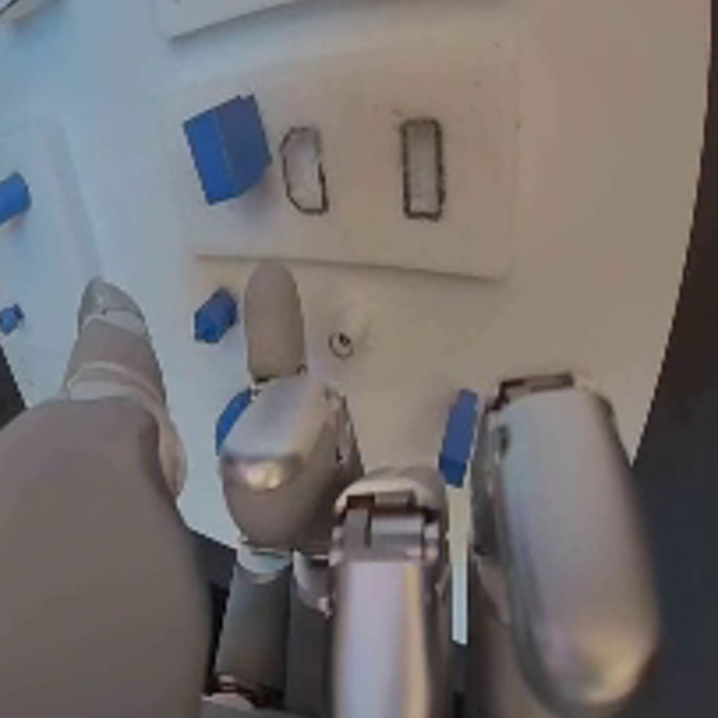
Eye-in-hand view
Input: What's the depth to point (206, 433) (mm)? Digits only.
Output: 234
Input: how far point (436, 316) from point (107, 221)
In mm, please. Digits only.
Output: 138
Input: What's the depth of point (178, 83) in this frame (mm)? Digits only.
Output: 150
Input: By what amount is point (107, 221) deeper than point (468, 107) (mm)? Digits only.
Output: 58
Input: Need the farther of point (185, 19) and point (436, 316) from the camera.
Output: point (436, 316)
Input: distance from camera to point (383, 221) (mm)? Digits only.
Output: 148
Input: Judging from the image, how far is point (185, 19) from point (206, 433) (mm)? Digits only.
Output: 157
